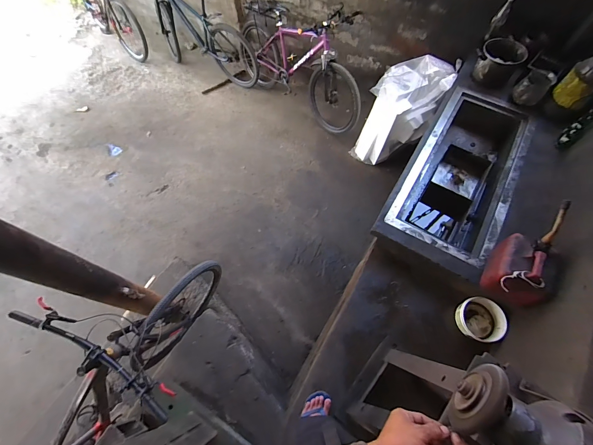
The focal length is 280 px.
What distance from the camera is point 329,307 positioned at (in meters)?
2.367

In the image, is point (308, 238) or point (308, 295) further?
point (308, 238)

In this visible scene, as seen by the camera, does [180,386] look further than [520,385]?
Yes

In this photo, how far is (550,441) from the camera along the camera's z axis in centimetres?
40.8

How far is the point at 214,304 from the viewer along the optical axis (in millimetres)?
2187

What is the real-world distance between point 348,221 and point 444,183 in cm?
89.5

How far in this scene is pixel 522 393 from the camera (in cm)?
61.0

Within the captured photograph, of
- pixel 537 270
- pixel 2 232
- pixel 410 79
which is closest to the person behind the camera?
pixel 2 232

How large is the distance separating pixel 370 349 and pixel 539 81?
226.1 cm

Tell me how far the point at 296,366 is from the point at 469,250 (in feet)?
4.756

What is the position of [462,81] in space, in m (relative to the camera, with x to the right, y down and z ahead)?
(1.268, -1.076, 2.149)

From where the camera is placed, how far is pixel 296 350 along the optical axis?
2.157 m

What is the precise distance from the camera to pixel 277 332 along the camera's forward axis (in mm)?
2270

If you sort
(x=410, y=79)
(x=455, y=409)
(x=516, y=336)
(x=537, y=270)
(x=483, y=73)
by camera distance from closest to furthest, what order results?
(x=455, y=409)
(x=537, y=270)
(x=516, y=336)
(x=483, y=73)
(x=410, y=79)

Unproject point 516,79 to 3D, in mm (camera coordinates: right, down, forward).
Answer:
(1592, -1040, 2036)

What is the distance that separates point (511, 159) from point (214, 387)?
2.232 metres

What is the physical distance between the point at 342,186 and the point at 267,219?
85.1cm

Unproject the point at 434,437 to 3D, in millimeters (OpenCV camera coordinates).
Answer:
(221, 345, 452)

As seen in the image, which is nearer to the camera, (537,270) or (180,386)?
(537,270)

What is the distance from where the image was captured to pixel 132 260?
2.363 metres

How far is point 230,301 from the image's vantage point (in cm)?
242.6

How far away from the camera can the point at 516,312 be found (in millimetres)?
1267

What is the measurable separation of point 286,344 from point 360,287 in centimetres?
97.3
